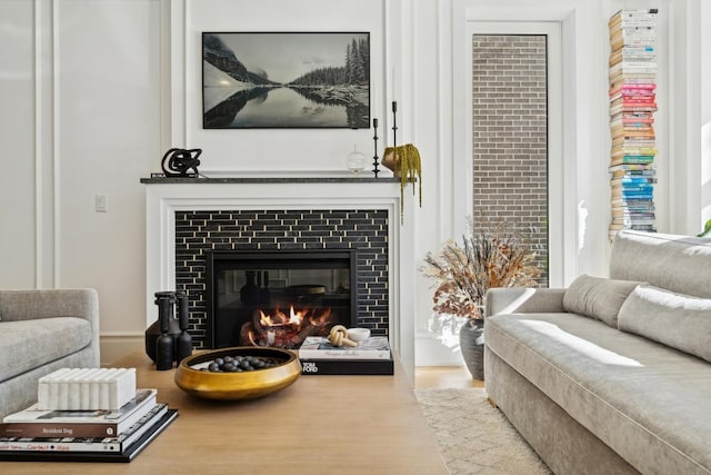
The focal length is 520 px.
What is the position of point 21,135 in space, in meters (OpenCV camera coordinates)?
(-2.25, -0.69, 3.50)

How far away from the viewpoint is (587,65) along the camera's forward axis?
3621 millimetres

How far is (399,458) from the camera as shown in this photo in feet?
3.56

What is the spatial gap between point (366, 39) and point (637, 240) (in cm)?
209

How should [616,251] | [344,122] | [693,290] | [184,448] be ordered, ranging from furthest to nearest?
[344,122], [616,251], [693,290], [184,448]

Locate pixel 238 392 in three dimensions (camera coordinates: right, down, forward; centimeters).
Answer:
(-30, 40, 135)

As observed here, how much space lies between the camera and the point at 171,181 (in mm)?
3113

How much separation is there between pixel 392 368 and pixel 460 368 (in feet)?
6.12

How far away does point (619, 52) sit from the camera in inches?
139

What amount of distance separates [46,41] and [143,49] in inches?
25.8

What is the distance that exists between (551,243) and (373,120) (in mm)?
1592

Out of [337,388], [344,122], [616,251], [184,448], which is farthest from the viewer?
[344,122]

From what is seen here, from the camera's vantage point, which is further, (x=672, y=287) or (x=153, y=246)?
(x=153, y=246)

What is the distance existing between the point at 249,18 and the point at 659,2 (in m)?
2.86

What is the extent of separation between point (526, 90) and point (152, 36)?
8.68ft

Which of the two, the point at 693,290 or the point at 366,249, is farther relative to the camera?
the point at 366,249

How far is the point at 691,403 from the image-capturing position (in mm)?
1275

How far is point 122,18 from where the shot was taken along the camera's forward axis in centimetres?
350

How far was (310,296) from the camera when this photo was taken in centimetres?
325

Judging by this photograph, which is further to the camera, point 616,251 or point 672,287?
point 616,251

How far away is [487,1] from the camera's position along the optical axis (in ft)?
11.9

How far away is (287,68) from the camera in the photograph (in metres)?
3.50

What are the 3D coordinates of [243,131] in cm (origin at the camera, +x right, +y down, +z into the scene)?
(-75, -71, 348)
